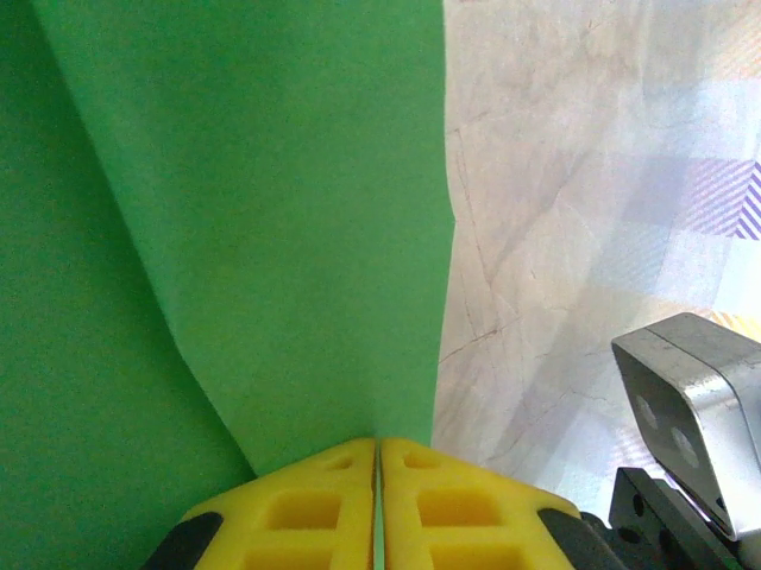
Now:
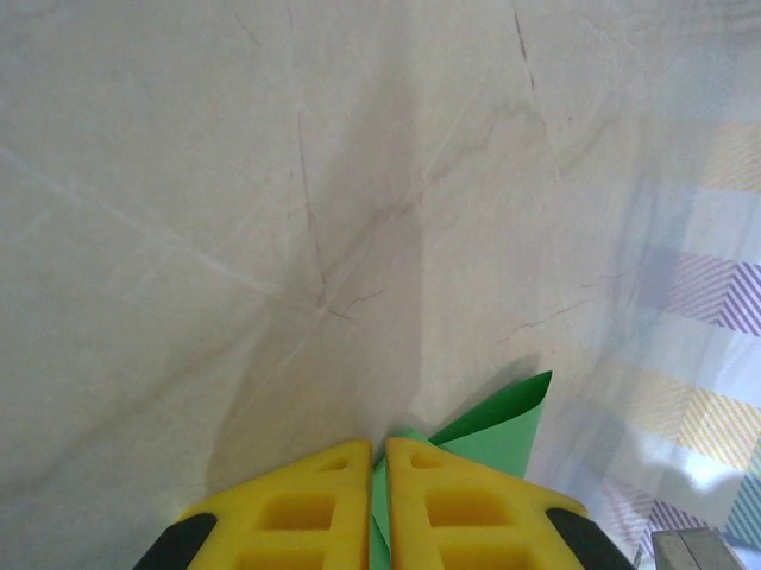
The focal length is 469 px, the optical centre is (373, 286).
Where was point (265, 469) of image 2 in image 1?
moved
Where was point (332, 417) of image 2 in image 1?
moved
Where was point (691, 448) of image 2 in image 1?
hidden
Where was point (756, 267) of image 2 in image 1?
out of view
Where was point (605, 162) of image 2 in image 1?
out of view
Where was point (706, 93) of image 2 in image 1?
out of view
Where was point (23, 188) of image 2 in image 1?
out of view
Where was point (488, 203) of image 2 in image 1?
out of view
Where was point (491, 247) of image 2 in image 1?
out of view
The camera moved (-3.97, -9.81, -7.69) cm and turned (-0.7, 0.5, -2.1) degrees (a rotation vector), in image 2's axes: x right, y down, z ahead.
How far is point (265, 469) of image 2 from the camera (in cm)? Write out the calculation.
Match in image 1: it moved, so can't triangulate
Estimated depth ≈ 7.5 cm
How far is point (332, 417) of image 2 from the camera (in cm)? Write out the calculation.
Match in image 1: it moved, so can't triangulate
Estimated depth ≈ 8.4 cm
